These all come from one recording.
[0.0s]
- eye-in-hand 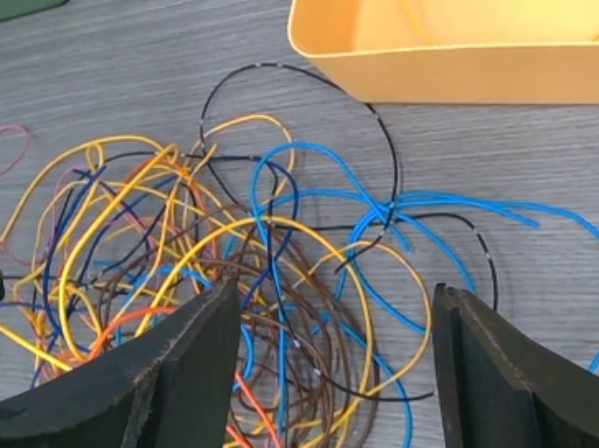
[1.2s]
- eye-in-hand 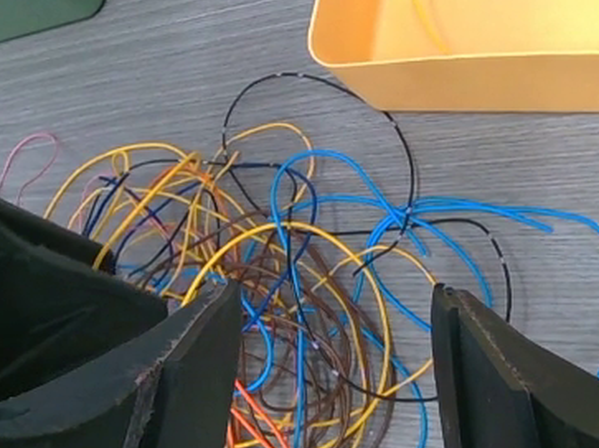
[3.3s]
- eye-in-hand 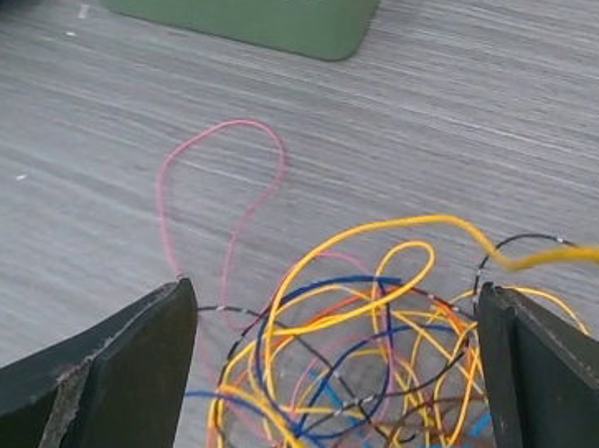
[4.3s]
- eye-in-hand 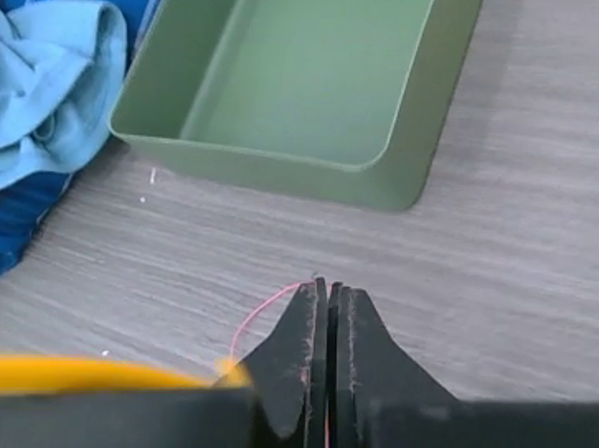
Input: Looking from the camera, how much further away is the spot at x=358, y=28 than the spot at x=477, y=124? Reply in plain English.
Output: Approximately 5.9 cm.
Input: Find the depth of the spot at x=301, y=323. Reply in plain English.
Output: Around 11.7 cm.
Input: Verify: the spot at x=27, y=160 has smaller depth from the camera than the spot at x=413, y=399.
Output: no
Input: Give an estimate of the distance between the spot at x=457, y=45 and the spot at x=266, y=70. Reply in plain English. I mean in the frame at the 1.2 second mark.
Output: I'd say 10.7 cm.
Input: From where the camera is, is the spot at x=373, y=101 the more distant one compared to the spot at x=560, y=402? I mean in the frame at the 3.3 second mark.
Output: yes
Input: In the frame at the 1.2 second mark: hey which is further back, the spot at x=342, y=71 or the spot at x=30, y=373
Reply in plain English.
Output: The spot at x=342, y=71 is the farther one.
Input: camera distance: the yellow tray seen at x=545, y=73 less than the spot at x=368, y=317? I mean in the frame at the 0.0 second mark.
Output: yes
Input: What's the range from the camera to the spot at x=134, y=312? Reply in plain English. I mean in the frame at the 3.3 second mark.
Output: It's 12.5 cm away.
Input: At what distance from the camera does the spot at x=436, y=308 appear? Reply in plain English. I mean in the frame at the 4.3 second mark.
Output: It's about 31.9 cm away.
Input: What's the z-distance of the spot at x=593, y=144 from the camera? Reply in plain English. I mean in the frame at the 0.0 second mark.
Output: It's 25.6 cm away.
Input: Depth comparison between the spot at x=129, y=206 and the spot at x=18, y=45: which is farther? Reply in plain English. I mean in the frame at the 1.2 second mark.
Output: The spot at x=18, y=45, it's more distant.
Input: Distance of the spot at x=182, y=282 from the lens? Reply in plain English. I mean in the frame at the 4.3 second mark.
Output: That's 39.7 cm.
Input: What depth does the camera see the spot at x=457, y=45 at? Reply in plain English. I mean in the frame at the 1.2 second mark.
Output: Approximately 30.1 cm.
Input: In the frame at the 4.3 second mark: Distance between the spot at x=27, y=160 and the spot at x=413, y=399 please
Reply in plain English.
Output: approx 38.7 cm
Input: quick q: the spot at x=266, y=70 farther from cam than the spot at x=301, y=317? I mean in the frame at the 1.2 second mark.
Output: yes
